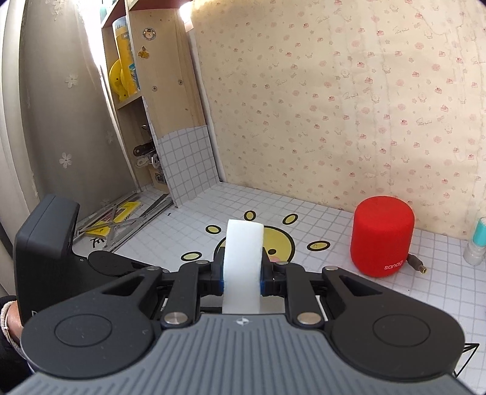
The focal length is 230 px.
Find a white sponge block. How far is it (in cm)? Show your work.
Location: (242, 262)
Edge pixels: (223, 266), (260, 268)
Size in pixels = sqrt((260 - 223)^2 + (268 - 266)^2) = 37 px
Real size: about 1.8 cm
Distance = focal length * real size / size in pixels = 230 * 1.8 / 37 = 11.2 cm
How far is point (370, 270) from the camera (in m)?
0.23
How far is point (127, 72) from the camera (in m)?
0.41
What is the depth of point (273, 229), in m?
0.37
